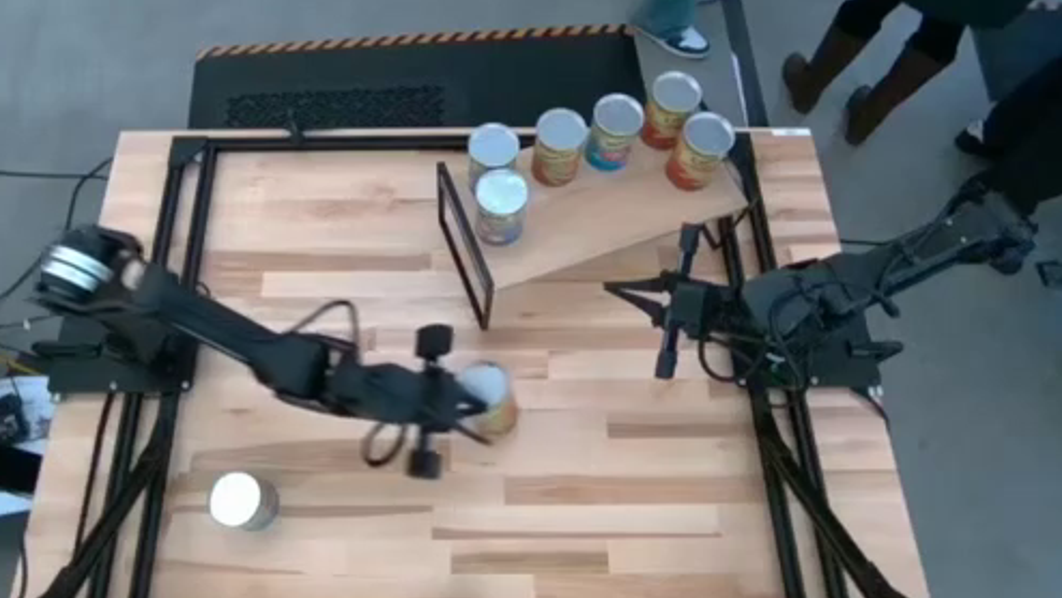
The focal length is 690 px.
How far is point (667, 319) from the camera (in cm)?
80.1
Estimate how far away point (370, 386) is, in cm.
70.8
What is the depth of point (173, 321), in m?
0.672
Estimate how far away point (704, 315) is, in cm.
73.1
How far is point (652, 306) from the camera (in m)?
0.794
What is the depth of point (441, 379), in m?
0.771
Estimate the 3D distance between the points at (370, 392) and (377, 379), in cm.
1.5
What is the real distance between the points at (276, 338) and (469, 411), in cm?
26.7
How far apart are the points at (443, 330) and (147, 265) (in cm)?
34.6
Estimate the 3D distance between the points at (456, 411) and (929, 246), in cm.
55.3
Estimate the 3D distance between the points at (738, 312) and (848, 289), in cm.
11.7
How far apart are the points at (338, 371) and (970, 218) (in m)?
0.716
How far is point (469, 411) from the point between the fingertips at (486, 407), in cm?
3.3
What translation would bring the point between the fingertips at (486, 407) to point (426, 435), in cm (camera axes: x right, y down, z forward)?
-7.6, 2.1, -5.4
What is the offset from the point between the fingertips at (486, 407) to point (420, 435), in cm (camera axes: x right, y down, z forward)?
-8.3, 1.9, -5.8
